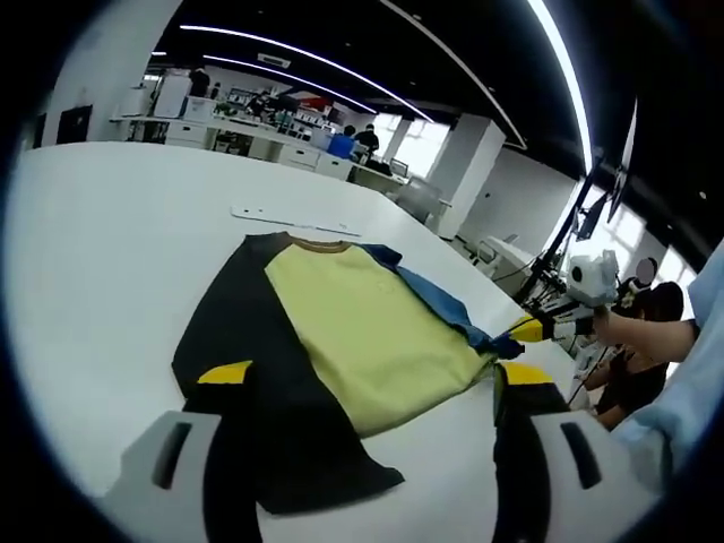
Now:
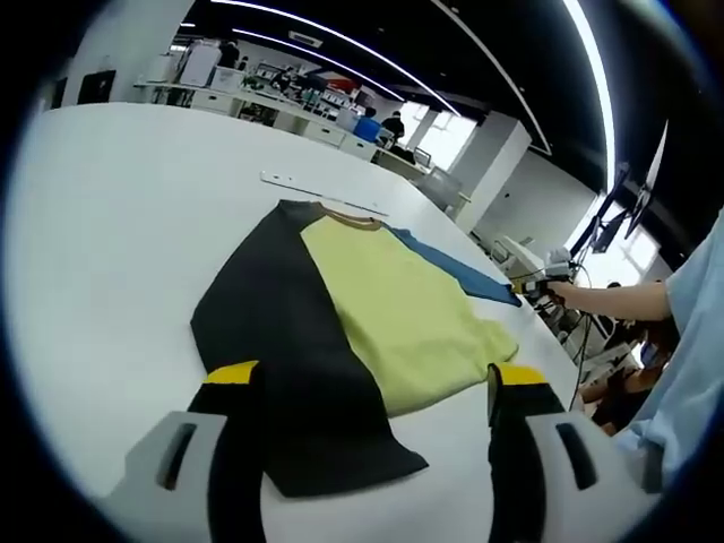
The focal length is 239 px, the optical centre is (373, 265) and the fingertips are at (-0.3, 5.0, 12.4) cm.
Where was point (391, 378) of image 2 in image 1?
[359, 401]
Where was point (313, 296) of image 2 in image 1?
[278, 329]
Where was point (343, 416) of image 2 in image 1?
[313, 439]
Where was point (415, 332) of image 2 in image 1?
[384, 352]
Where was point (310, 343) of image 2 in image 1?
[277, 374]
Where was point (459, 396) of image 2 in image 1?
[436, 410]
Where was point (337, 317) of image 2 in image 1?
[302, 347]
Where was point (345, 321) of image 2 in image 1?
[309, 350]
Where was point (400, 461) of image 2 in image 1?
[377, 477]
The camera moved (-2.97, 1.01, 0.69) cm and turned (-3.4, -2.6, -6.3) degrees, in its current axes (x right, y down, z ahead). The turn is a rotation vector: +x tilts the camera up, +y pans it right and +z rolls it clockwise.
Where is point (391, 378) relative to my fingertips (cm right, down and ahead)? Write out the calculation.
Match in image 1: (359, 401)
Lens distortion: too large to triangulate
Depth by eye ≈ 16.8 cm
Right of the camera ≈ 1.4 cm
Down from the camera ≈ 8.6 cm
From the fingertips = (right, down, depth) - fingertips = (1.4, 8.6, 16.8) - (-0.3, 5.0, 12.4) = (1.7, 3.6, 4.4) cm
Between the fingers? no
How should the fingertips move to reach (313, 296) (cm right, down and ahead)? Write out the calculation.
Match in image 1: (278, 329)
Lens distortion: too large to triangulate
Depth by eye ≈ 19.5 cm
Right of the camera = (x - centre x) × depth / focal length = (313 - 373) × 19.5 / 239 = -4.9 cm
Down from the camera = (y - centre y) × depth / focal length = (296 - 265) × 19.5 / 239 = 2.5 cm
From the fingertips = (right, down, depth) - fingertips = (-4.9, 2.5, 19.5) - (-0.3, 5.0, 12.4) = (-4.6, -2.5, 7.1) cm
Between the fingers? no
